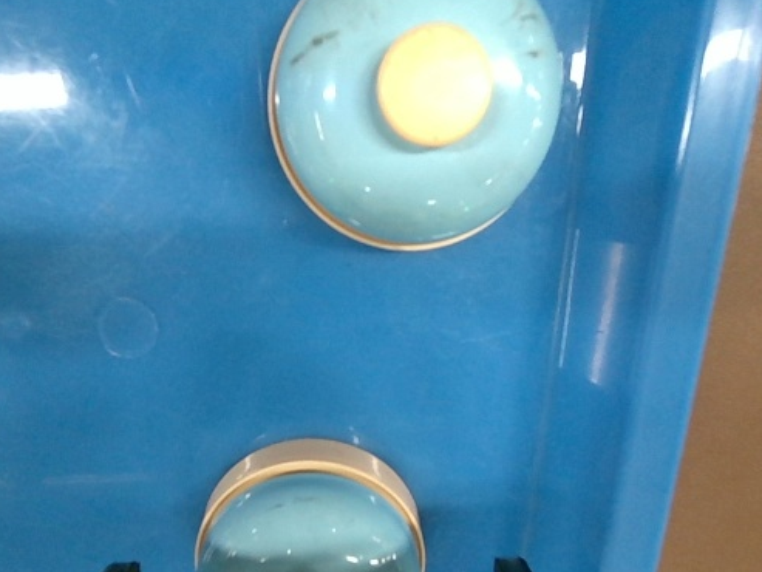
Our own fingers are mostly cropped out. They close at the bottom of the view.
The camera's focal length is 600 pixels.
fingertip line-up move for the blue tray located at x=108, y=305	Left 53 mm, up 73 mm.
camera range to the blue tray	154 mm.
